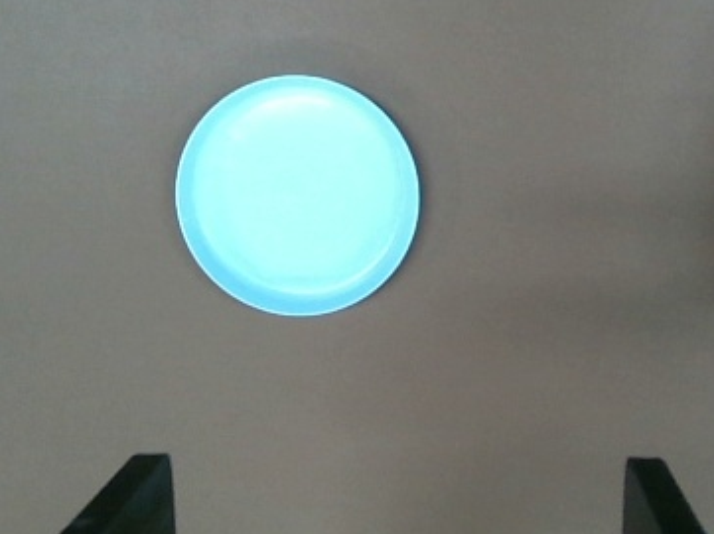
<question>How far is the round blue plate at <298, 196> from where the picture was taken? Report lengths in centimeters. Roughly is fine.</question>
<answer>61</answer>
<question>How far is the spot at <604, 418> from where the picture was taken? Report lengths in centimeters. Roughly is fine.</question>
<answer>63</answer>
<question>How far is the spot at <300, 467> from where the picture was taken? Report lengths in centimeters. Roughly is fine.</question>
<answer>66</answer>
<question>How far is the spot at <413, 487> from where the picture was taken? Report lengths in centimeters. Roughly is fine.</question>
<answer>65</answer>
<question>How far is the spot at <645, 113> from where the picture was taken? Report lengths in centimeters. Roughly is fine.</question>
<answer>57</answer>
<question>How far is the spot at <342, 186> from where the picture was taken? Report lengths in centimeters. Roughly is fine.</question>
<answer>60</answer>
